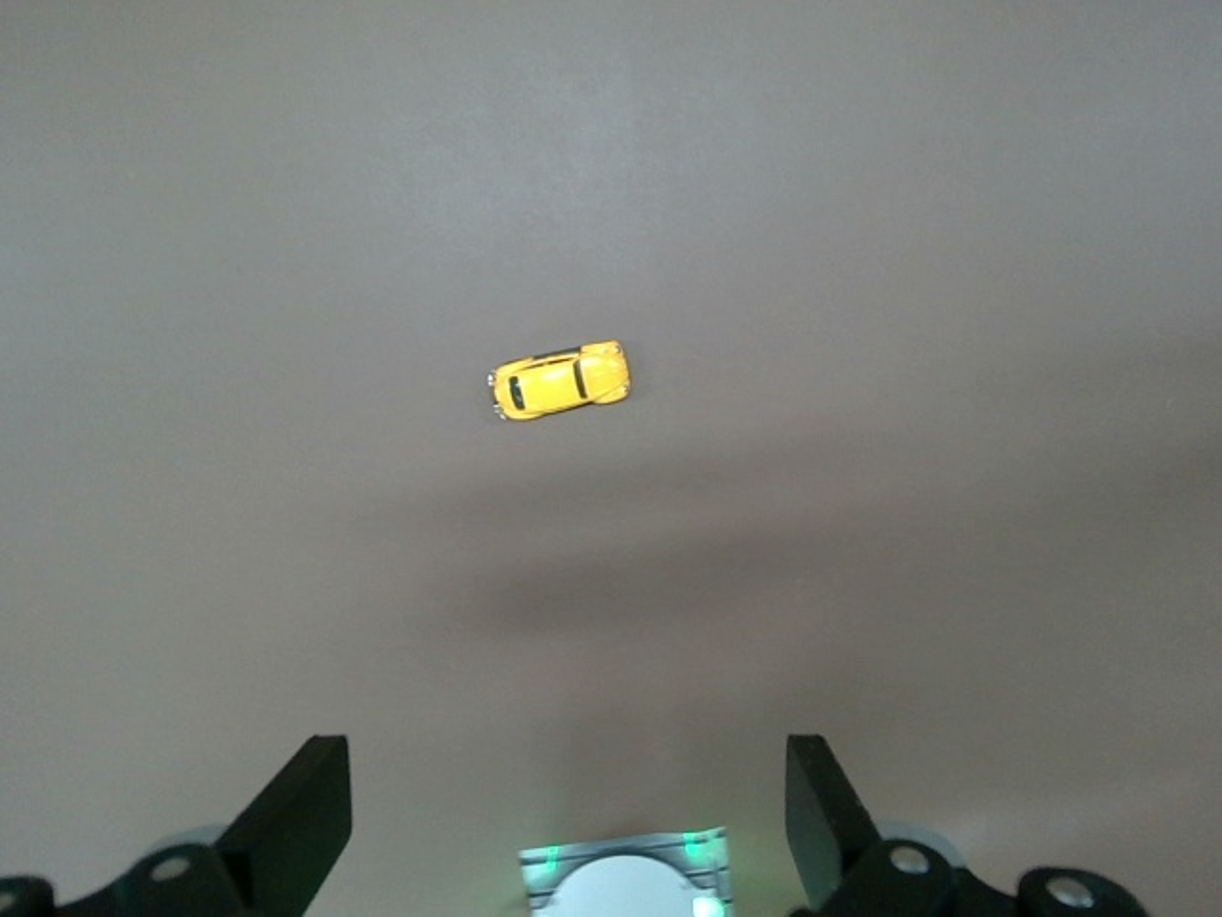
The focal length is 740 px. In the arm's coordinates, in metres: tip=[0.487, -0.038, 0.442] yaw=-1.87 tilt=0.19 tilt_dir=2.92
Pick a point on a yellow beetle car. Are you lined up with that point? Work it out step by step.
Yellow beetle car: pixel (562, 381)
Where the gripper would land: (594, 399)
Gap right in the picture ≈ -0.024 m
Gap up in the picture ≈ 0.016 m
Picture right, in the arm's axes = (cos(yaw), sin(yaw)) = (cos(-1.87), sin(-1.87)) = (-0.295, -0.956)
Picture up, in the arm's axes = (-sin(yaw), cos(yaw)) = (0.956, -0.295)
Move = gap right × picture right + gap up × picture up = -0.024 × (-0.295, -0.956) + 0.016 × (0.956, -0.295) = (0.022, 0.018) m
Target = tip + move = (0.487, -0.038) + (0.022, 0.018) = (0.509, -0.020) m
Distance to move = √(0.022² + 0.018²) = 0.028 m
Lined up (within 0.02 m)? 0.028 ≥ 0.02, so no
